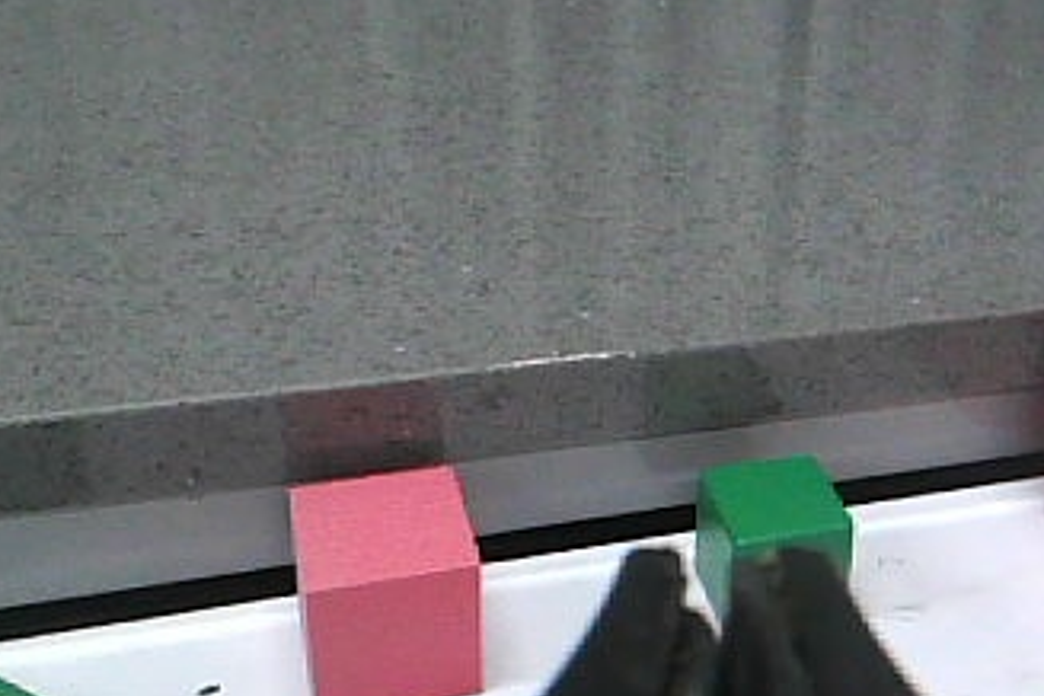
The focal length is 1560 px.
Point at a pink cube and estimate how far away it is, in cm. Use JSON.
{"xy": [381, 544], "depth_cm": 54.6}
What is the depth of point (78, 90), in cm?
77.9
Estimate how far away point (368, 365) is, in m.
0.582
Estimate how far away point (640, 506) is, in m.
0.648
